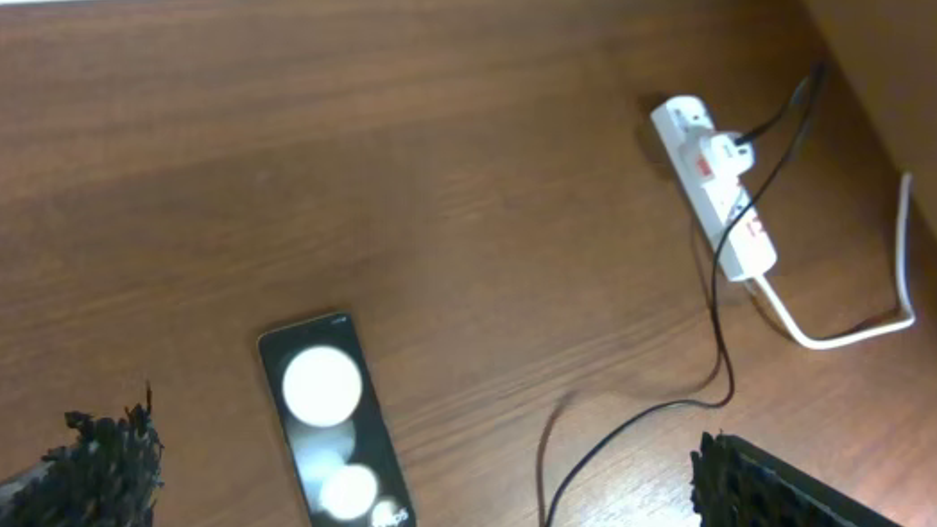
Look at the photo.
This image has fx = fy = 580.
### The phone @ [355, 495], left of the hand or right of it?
left

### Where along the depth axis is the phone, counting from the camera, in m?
approximately 0.400 m

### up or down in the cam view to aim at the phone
down

